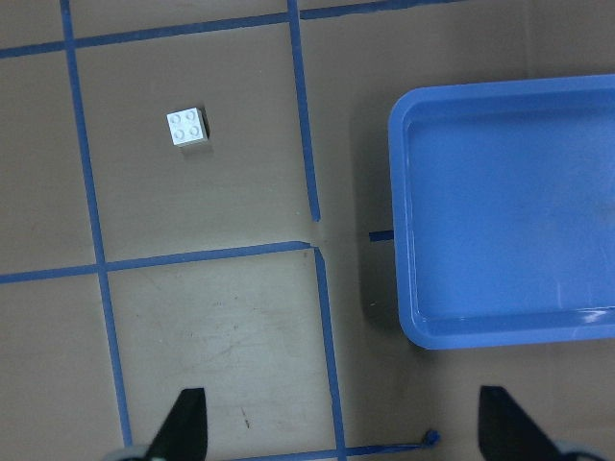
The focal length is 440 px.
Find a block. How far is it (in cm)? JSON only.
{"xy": [186, 125], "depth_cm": 45.8}
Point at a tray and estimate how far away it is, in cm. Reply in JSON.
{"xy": [503, 165], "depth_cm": 46.2}
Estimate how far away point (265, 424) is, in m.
0.492
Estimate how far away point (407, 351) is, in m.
0.483
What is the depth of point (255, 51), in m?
0.460
